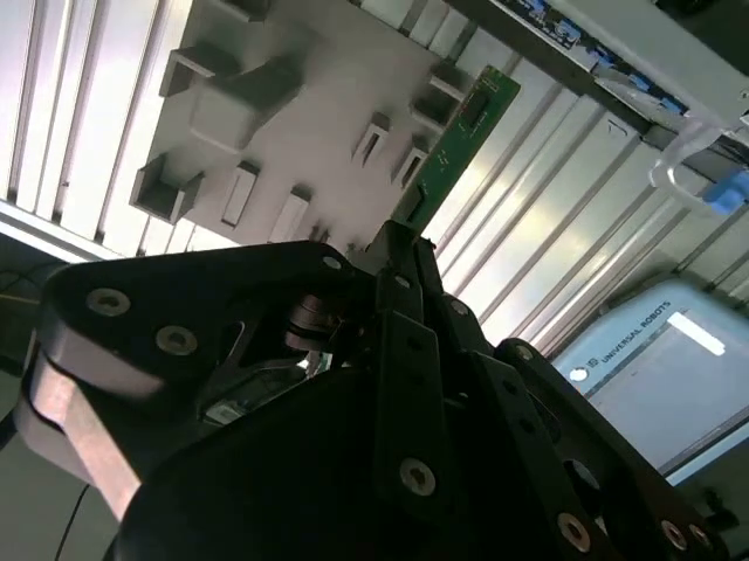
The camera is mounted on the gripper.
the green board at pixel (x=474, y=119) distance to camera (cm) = 17
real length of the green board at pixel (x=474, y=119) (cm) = 6
